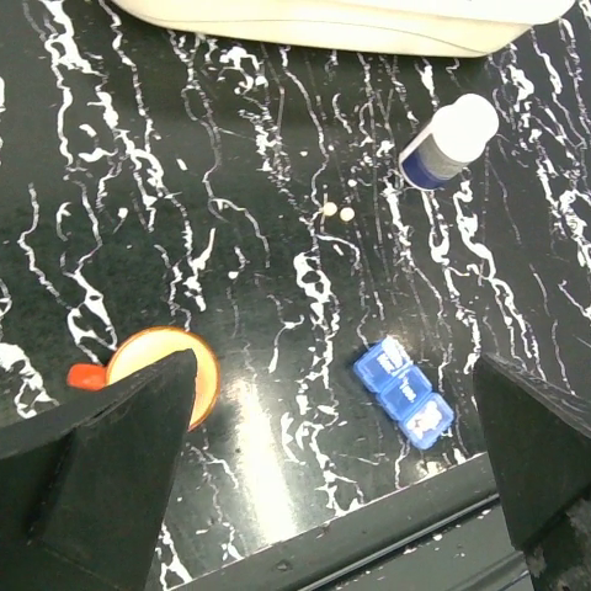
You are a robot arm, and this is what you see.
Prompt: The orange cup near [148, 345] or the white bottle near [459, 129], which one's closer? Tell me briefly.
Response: The orange cup is closer.

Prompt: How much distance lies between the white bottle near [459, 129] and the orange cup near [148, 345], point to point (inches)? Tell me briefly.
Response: 10.9 inches

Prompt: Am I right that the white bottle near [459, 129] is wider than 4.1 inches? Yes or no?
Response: No.

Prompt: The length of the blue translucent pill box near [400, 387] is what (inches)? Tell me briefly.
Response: 3.3 inches end to end.

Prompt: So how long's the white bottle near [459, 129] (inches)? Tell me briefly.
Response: Around 3.7 inches long.

